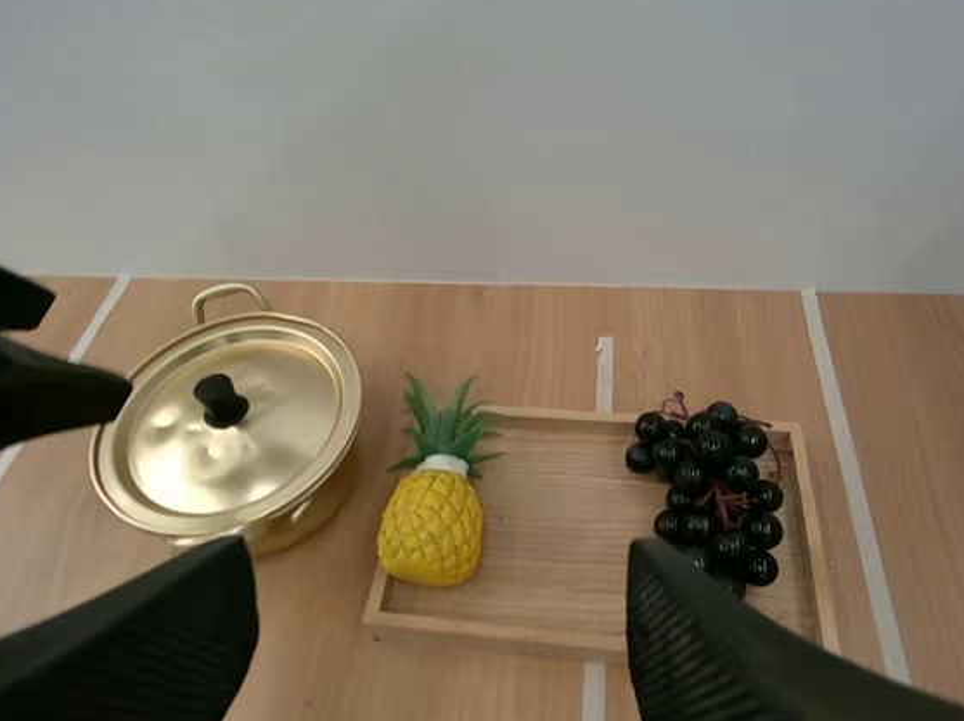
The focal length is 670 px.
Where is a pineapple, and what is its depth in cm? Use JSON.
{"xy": [431, 526], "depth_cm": 37.1}
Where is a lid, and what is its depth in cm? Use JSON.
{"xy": [239, 417], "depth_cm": 41.2}
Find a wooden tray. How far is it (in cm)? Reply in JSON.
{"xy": [566, 509], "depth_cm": 43.4}
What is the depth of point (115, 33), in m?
0.439
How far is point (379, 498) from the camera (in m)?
0.460
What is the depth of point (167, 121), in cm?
49.0
